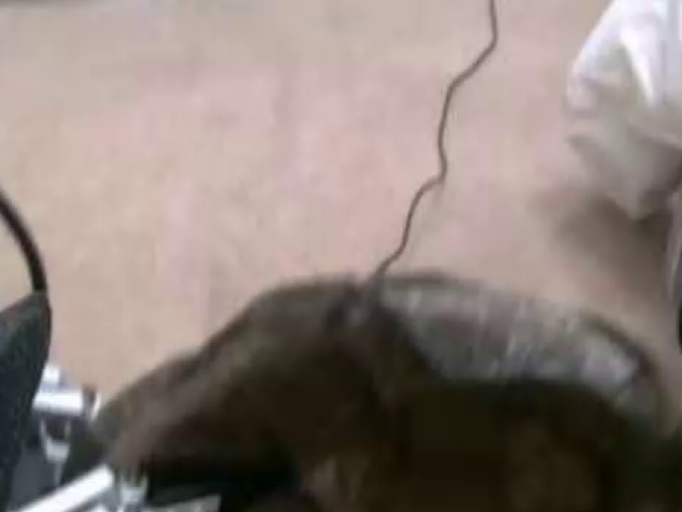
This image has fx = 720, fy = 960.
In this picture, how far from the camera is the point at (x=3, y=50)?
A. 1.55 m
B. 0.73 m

A.

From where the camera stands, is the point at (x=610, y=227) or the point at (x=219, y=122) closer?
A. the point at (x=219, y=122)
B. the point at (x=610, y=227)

B.

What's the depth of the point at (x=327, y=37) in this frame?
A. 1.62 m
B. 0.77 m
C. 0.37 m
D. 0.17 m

A.

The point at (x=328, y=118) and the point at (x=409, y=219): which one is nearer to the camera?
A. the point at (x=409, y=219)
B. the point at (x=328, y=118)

A.

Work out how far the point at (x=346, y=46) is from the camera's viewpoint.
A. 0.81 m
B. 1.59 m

B.

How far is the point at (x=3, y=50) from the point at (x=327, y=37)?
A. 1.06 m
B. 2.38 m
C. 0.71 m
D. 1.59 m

C.

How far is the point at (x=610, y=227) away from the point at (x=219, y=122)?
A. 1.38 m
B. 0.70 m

B.

